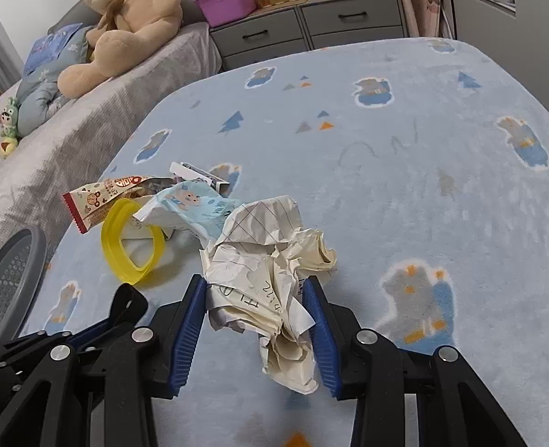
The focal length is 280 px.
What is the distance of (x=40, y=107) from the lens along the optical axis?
3.454ft

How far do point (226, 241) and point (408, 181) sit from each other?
171 mm

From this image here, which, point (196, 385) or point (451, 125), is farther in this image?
point (451, 125)

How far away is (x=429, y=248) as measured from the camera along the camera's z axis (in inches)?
7.09

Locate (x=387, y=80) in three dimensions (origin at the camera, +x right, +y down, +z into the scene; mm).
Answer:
(163, -198, 341)

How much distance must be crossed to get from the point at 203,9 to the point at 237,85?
1.000 m

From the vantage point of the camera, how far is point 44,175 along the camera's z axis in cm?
52.8

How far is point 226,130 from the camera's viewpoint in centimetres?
37.3

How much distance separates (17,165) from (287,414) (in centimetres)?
98.8

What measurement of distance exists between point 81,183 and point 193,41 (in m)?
0.850

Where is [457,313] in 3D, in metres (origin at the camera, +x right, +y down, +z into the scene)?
(0.116, 0.057, 0.145)

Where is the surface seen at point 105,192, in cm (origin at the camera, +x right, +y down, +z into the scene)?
(-17.4, -3.1, 25.3)

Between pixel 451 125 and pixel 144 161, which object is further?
pixel 144 161

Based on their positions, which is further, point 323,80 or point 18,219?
point 18,219

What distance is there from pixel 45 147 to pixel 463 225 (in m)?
0.876

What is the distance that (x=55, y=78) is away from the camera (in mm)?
1074

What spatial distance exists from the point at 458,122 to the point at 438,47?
0.875 ft

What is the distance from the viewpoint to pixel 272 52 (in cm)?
120.7

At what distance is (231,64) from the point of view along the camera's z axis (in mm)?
1282

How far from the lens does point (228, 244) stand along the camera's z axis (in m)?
0.132

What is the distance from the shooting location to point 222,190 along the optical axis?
289mm

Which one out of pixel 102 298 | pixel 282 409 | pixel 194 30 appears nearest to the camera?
pixel 282 409

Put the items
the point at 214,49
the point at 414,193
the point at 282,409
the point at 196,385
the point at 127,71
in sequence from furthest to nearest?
the point at 214,49 → the point at 127,71 → the point at 414,193 → the point at 196,385 → the point at 282,409
